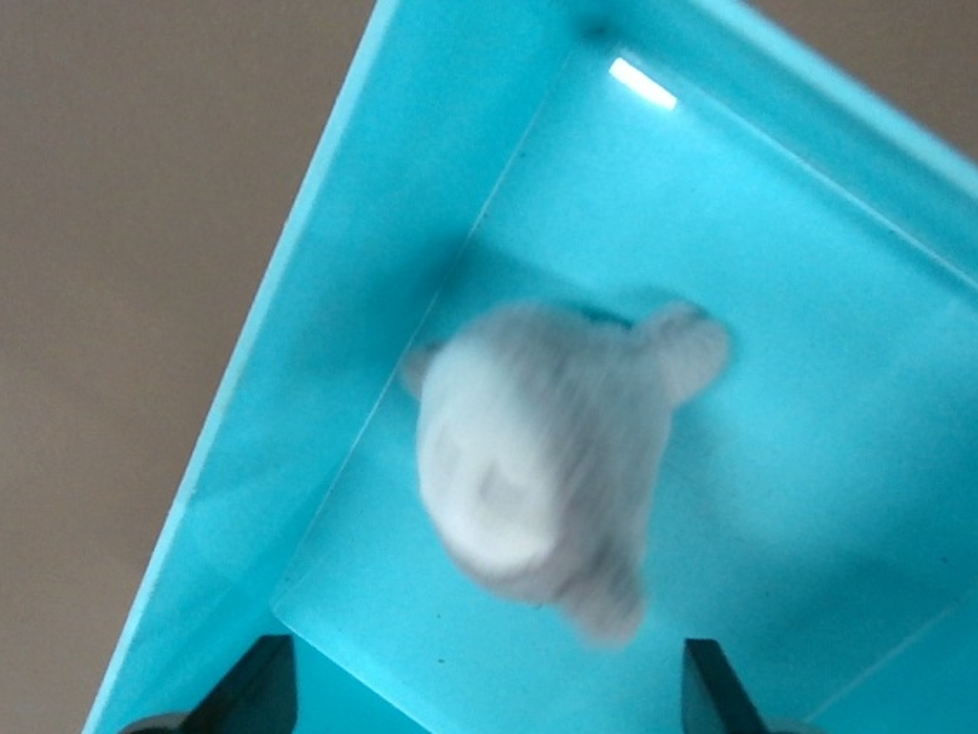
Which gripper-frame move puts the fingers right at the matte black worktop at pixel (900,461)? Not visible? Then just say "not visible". not visible
